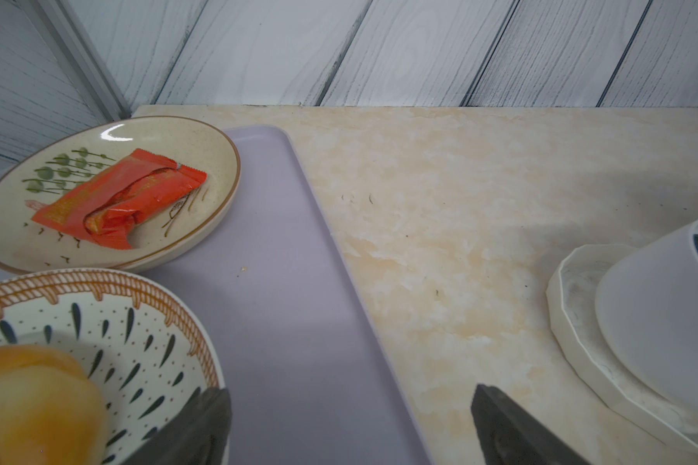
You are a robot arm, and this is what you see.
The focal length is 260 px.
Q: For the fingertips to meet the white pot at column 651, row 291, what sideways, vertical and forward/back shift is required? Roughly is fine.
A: 17 cm to the right, 0 cm up and 6 cm forward from the fingertips.
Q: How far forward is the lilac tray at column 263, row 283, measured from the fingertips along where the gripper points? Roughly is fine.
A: Something like 10 cm.
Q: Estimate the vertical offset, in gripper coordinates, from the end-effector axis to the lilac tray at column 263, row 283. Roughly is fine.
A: For the arm to point straight at the lilac tray at column 263, row 283, its up/down shift in the gripper's own frame is 2 cm down.
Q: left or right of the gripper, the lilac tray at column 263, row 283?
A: That's left.
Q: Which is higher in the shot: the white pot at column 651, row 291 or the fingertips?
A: In the shot, the white pot at column 651, row 291 appears higher than the fingertips.
